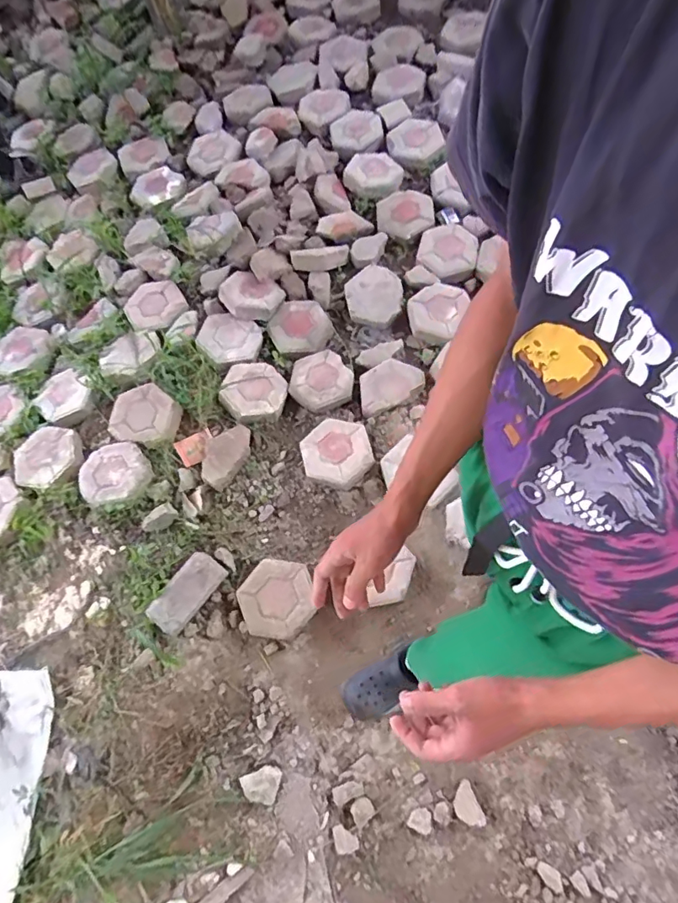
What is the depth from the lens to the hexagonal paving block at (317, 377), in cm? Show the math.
Edges: (289, 381), (354, 381)
Actual size parallel to the image plane ≈ 20.6 cm
Size in pixels = 354 − 289 = 65 px
Focal length ≈ 510 px
Depth = focal length × actual size ÷ size in pixels = 510 × 20.6 ÷ 65 = 161.6 cm
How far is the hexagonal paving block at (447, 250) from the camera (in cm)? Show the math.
Edges: (416, 254), (478, 254)
Actual size parallel to the image plane ≈ 21.1 cm
Size in pixels = 478 − 416 = 62 px
Depth = focal length × actual size ÷ size in pixels = 510 × 21.1 ÷ 62 = 173.6 cm
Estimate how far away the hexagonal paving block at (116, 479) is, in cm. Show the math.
Edges: (78, 474), (154, 474)
Actual size parallel to the image plane ≈ 22.2 cm
Size in pixels = 154 − 78 = 76 px
Depth = focal length × actual size ÷ size in pixels = 510 × 22.2 ÷ 76 = 149.0 cm
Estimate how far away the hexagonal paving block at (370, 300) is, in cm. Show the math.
Edges: (374, 265), (374, 328)
Actual size parallel to the image plane ≈ 21.4 cm
Size in pixels = 328 − 265 = 63 px
Depth = focal length × actual size ÷ size in pixels = 510 × 21.4 ÷ 63 = 173.2 cm
